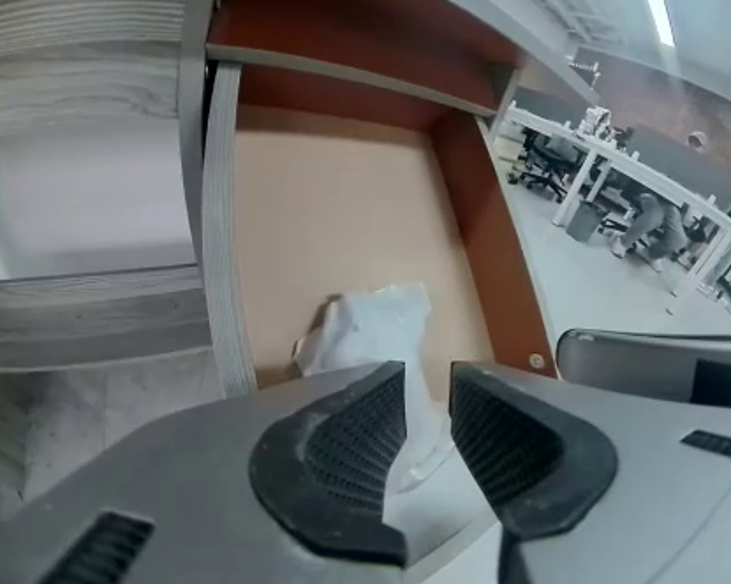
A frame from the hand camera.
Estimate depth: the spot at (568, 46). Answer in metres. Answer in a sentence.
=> Its depth is about 2.46 m.
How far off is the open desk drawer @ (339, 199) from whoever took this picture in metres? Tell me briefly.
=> 0.19 m.
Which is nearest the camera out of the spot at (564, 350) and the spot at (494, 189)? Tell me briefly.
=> The spot at (564, 350), it seems.
